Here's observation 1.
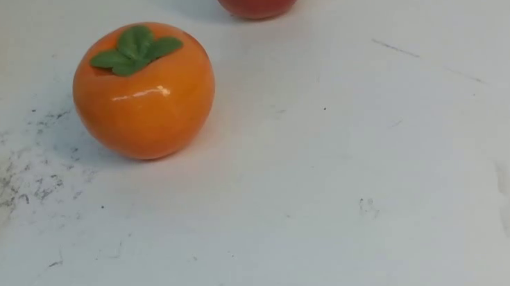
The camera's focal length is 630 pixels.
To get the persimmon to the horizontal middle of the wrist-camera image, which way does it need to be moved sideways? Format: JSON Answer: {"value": "right"}
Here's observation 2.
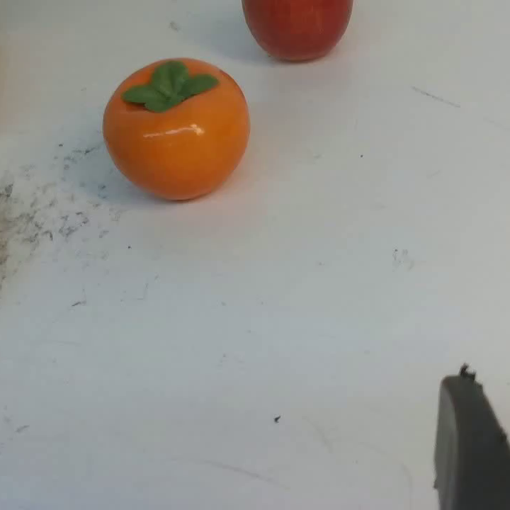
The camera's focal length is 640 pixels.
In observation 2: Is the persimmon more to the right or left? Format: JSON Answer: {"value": "left"}
